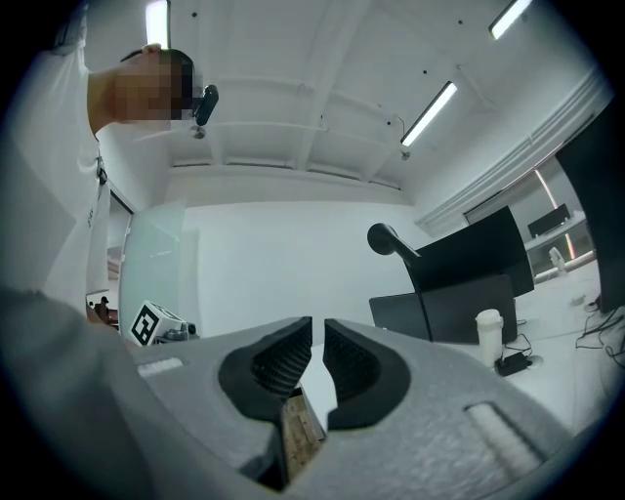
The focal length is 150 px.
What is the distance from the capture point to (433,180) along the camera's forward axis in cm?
254.5

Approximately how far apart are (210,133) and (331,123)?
1886 mm

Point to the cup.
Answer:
(488,339)

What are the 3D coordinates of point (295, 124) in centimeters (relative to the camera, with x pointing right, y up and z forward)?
(-24.3, 152.0, 152.7)

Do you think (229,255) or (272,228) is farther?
(272,228)

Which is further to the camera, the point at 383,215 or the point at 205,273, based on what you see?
the point at 383,215

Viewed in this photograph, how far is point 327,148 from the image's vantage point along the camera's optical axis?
245.2 cm

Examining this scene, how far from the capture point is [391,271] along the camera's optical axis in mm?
2141

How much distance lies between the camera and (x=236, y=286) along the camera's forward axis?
151.3 centimetres

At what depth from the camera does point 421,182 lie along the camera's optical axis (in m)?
2.83

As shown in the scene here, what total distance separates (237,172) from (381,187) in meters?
3.02

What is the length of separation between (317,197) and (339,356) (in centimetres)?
260.4

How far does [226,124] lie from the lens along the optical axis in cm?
128.0

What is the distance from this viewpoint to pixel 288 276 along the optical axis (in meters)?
1.71

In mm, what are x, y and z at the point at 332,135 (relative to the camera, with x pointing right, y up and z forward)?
(306, 1930, 2201)

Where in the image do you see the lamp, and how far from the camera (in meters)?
(395,241), 0.490 meters

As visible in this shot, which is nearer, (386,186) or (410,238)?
(410,238)

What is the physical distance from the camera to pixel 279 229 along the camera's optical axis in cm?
191.3

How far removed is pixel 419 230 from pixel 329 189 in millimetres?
2093
